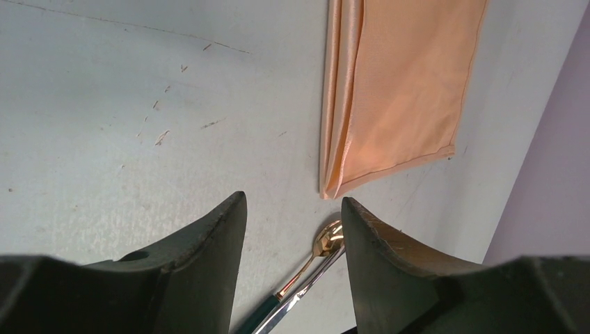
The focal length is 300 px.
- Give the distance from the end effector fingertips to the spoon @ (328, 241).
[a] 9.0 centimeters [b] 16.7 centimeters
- [b]
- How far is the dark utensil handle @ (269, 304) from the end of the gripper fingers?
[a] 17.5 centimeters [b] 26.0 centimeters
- [a]
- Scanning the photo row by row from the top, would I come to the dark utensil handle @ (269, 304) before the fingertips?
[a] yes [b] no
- [b]
